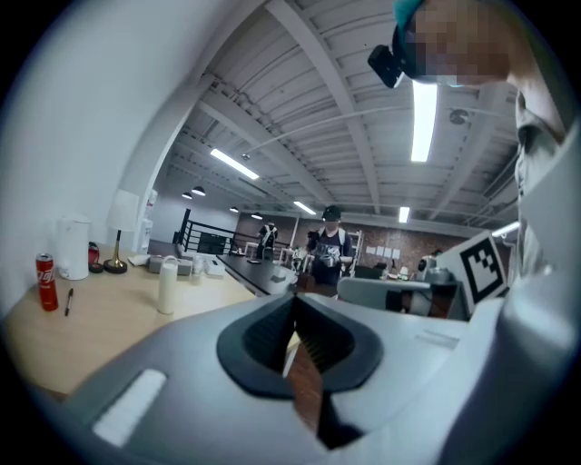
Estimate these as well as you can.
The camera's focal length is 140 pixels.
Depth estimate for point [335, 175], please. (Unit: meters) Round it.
3.2m
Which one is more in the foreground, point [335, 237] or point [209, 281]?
Point [209, 281]
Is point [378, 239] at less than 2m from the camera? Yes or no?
No
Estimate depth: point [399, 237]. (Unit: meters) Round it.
3.7m
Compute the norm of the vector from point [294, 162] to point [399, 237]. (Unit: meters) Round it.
4.0m
